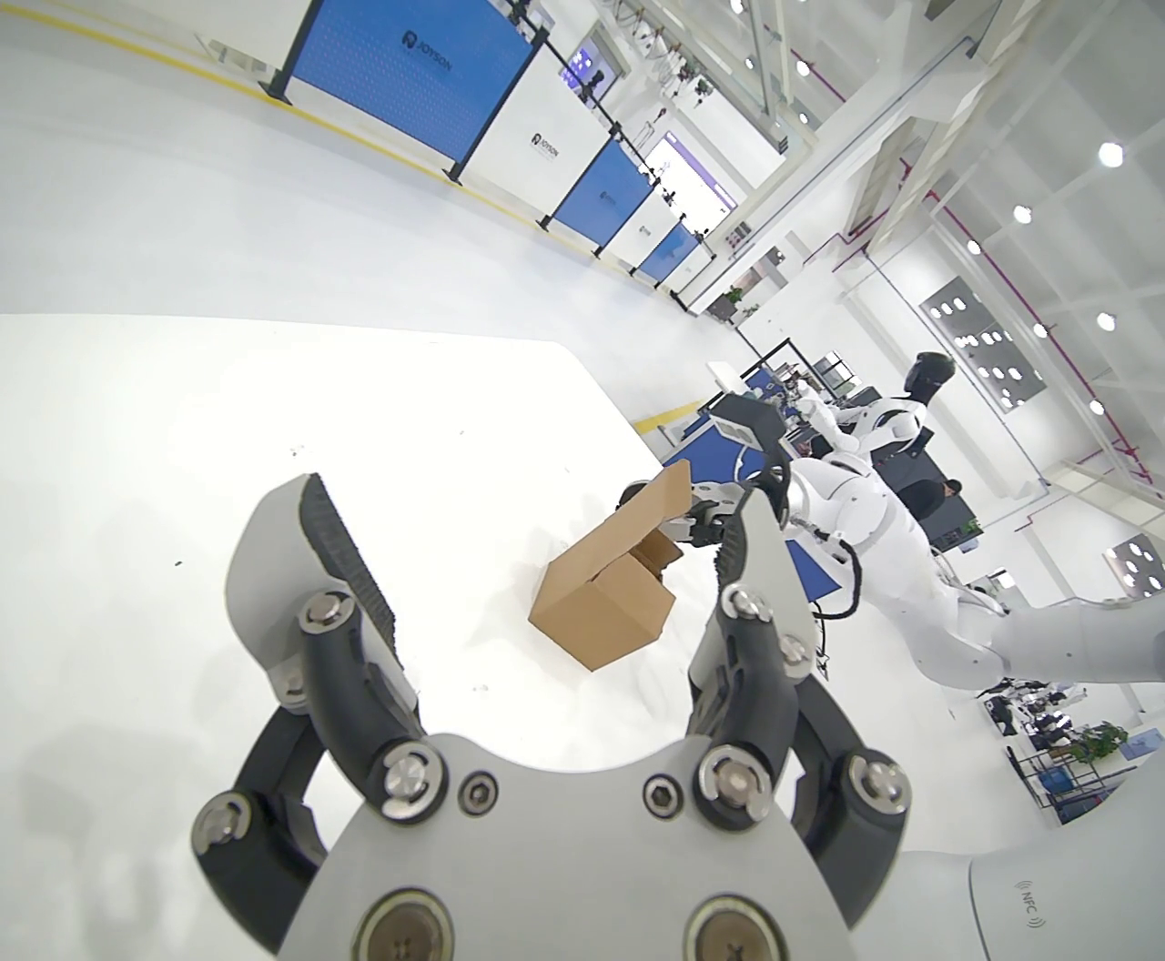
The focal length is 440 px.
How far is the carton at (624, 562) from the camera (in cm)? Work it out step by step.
Physical span: about 9.7 cm
Opposite edges: (596, 527), (668, 615)
Span in the image = sqrt((668 - 596)^2 + (615 - 527)^2) = 114 px
Depth = focal length * physical span / span in the image = 440 * 9.7 / 114 = 37.4 cm
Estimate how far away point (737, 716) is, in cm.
7.0
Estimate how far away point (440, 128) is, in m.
2.843
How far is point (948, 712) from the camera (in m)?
4.449
